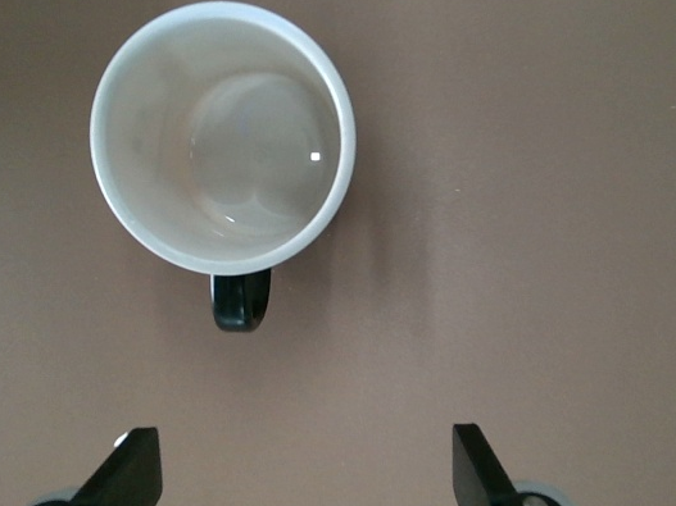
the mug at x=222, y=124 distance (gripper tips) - 16.6cm.
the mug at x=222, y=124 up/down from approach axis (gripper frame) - 11.4cm up.
